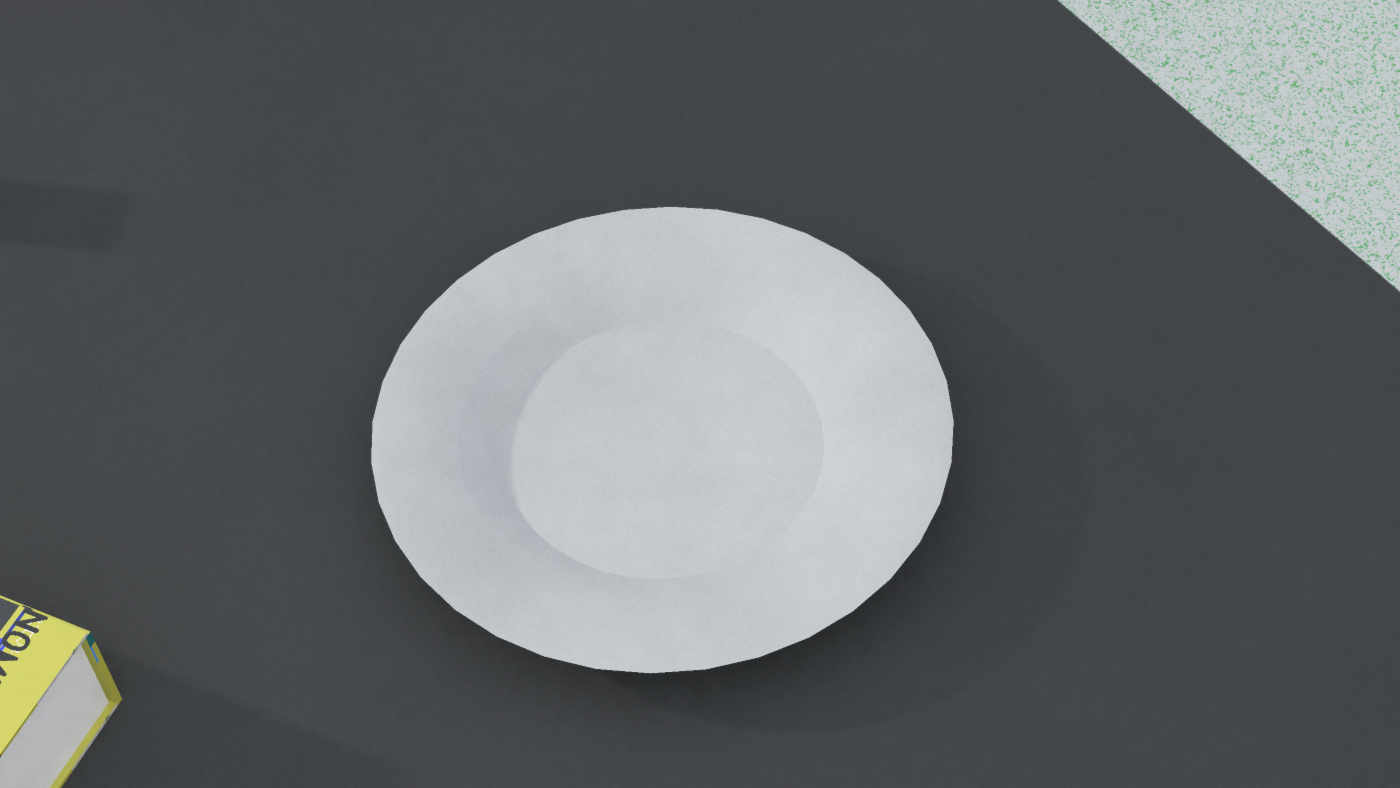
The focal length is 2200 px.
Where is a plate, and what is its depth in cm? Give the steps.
Pixel: (662, 439)
Endpoints: (373, 425), (951, 454)
Apparent size = √((951 − 373)² + (454 − 425)²) = 579 px
Physical size ≈ 15.0 cm
Distance = focal length × physical size ÷ apparent size = 2200 × 15.0 ÷ 579 = 57.0 cm
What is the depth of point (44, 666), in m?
0.511
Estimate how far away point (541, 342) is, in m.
0.599
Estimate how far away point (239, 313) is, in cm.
61.8
